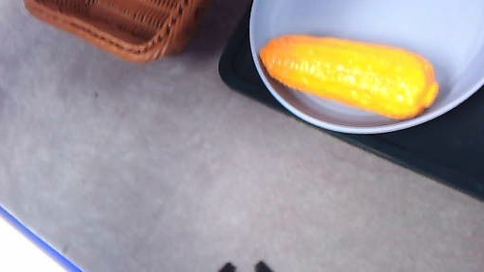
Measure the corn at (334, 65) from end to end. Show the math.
True size ≈ 13.3 cm
Edge pixels: (266, 45), (436, 95)
Size in pixels = sqrt((436 - 266)^2 + (95 - 45)^2) = 177 px
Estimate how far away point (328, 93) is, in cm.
31.7
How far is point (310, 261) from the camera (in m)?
0.327
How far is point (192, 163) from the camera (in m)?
0.383
